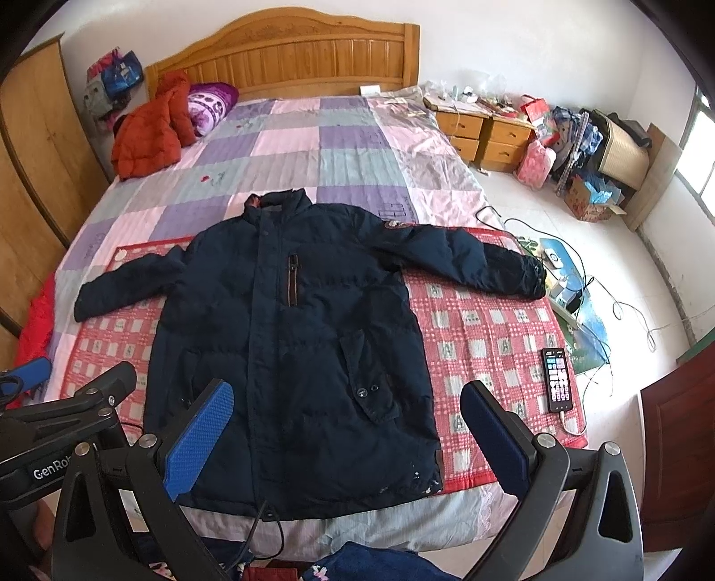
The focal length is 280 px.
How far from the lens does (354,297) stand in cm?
62.3

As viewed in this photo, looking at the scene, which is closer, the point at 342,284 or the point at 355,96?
the point at 342,284

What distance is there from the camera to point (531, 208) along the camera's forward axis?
1.696 m

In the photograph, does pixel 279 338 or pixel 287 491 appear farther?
pixel 279 338

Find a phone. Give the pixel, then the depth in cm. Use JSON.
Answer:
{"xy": [557, 380], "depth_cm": 53.1}

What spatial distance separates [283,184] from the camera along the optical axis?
0.954 m

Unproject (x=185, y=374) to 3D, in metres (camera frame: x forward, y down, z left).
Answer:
(0.520, 0.164, 0.368)

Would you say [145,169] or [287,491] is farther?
[145,169]

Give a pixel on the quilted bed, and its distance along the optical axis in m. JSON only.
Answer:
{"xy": [313, 148], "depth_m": 1.120}

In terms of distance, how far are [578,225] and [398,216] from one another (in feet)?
6.440

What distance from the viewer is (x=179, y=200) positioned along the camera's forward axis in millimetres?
946

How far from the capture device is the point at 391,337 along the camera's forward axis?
1.641 ft

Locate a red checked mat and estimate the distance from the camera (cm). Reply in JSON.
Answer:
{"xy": [492, 331], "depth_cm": 61.6}

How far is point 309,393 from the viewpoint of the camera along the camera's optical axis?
1.545 ft

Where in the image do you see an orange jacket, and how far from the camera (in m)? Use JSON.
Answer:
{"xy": [148, 130], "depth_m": 1.040}

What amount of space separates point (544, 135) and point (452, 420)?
2443 millimetres

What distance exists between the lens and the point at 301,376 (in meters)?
0.492

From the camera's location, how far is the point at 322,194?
2.995 feet

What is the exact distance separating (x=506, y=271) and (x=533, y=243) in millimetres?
507

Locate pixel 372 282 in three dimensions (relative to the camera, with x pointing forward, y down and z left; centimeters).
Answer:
(65.3, -4.3, -5.2)

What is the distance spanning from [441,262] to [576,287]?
67.2 cm
